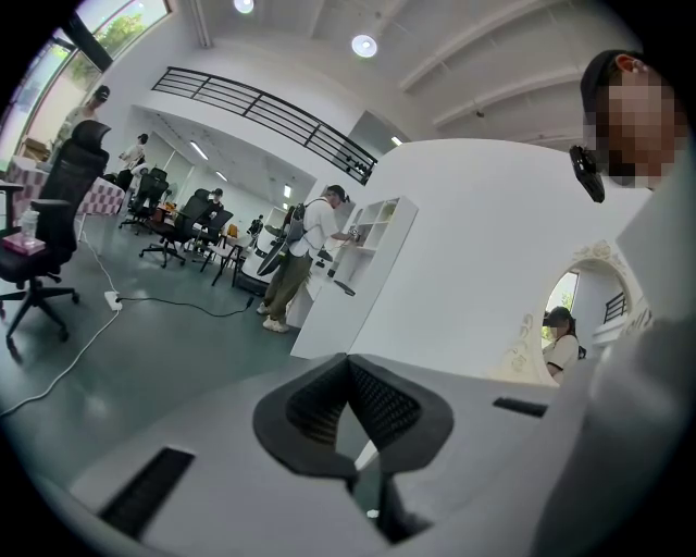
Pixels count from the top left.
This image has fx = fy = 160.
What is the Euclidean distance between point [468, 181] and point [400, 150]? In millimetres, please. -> Estimated: 2170 mm.
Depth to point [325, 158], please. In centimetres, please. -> I'd say 310.0 cm.
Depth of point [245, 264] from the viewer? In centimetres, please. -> Roughly 227.7 cm from the viewpoint.
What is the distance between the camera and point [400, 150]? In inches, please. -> I'd say 104.1 in.
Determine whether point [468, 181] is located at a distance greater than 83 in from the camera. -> no
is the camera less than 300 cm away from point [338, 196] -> yes
